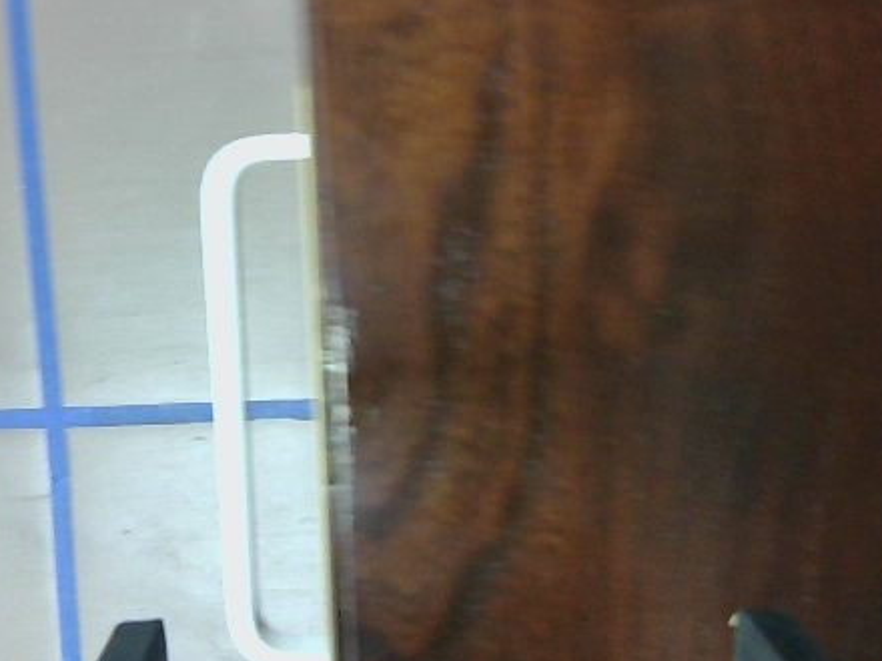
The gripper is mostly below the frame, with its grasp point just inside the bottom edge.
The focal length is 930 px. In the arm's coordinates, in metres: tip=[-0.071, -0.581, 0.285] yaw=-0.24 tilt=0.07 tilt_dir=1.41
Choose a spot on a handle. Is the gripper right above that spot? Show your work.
Handle: pixel (271, 649)
Spot straight below the gripper: (425, 514)
Gap right in the image ~ -0.069 m
Gap up in the image ~ -0.124 m
Image right, in the arm's axes = (cos(yaw), sin(yaw)) = (cos(-0.24), sin(-0.24)) = (0.971, -0.238)
Image up, in the arm's axes = (-sin(yaw), cos(yaw)) = (0.238, 0.971)
Move = gap right * image right + gap up * image up = -0.069 * (0.971, -0.238) + (-0.124) * (0.238, 0.971) = (-0.097, -0.104) m
New position = tip + move = (-0.071, -0.581) + (-0.097, -0.104) = (-0.168, -0.685) m
Distance to move = sqrt((-0.097)**2 + (-0.104)**2) = 0.142 m
Lined up (within 0.02 m)? 0.142 >= 0.02, so no
